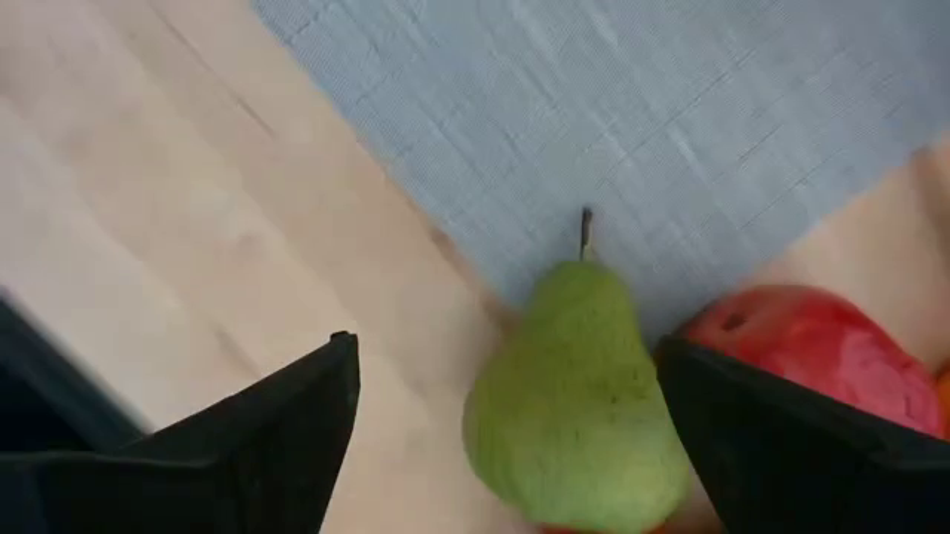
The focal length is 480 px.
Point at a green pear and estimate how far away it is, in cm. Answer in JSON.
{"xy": [575, 451], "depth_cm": 14.0}
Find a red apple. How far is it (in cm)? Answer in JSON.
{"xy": [787, 327], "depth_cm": 16.0}
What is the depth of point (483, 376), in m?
0.165
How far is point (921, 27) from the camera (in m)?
0.179
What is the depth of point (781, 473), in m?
0.072
